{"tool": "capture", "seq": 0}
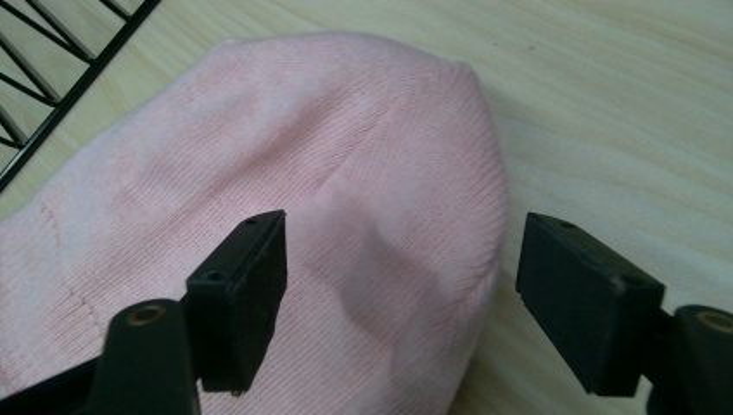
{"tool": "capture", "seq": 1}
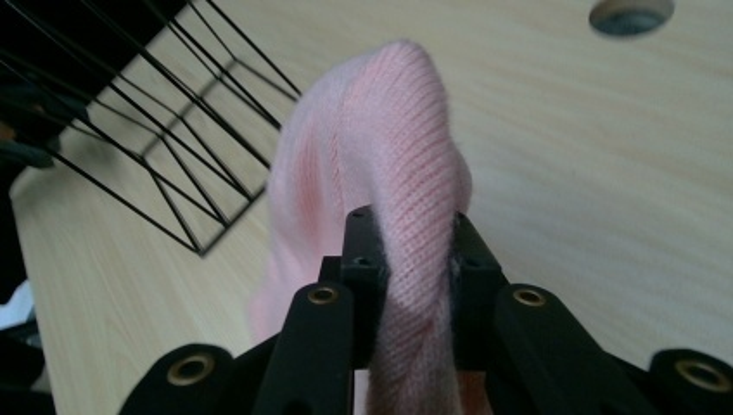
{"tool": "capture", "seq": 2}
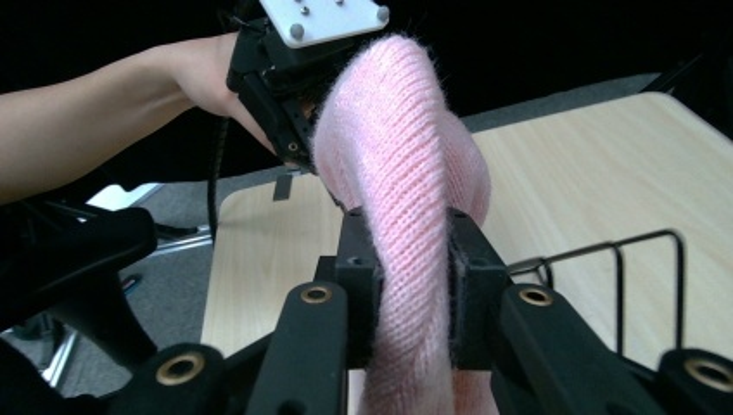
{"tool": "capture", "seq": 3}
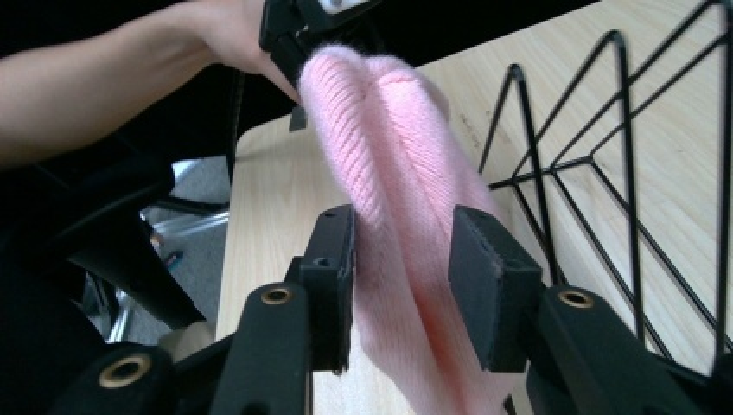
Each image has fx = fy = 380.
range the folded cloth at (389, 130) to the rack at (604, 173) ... 0.238 meters
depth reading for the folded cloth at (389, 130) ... 0.135 meters
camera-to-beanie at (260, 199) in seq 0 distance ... 0.140 meters
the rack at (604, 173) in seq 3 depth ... 0.292 meters
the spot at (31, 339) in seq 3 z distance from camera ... 0.304 meters
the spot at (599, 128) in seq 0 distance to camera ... 0.139 meters
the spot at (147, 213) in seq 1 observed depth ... 0.379 meters
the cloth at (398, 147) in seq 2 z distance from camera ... 0.079 meters
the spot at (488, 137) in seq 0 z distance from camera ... 0.112 meters
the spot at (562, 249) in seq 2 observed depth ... 0.365 meters
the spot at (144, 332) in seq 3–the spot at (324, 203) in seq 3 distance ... 1.157 meters
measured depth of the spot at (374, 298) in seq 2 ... 0.078 meters
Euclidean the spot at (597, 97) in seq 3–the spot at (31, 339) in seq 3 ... 0.527 meters
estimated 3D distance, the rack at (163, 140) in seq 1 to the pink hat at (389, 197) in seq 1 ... 0.421 meters
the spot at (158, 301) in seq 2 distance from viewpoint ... 1.211 meters
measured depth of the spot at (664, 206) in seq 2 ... 0.379 meters
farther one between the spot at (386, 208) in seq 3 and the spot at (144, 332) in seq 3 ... The spot at (144, 332) in seq 3
